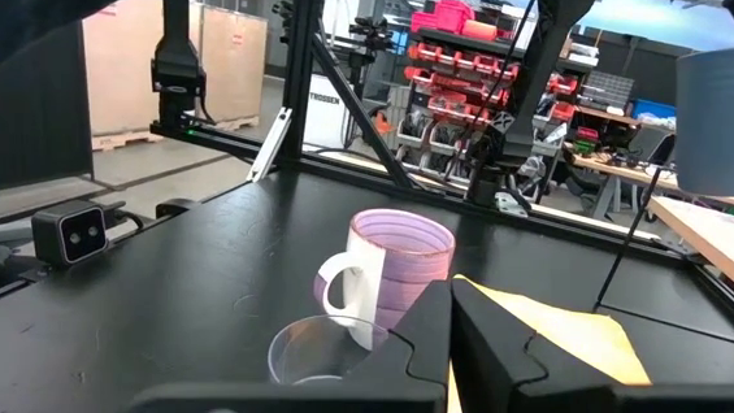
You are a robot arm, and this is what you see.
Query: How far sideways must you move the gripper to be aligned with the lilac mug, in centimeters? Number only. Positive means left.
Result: 1.7
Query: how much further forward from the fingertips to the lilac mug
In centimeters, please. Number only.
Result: 18.2
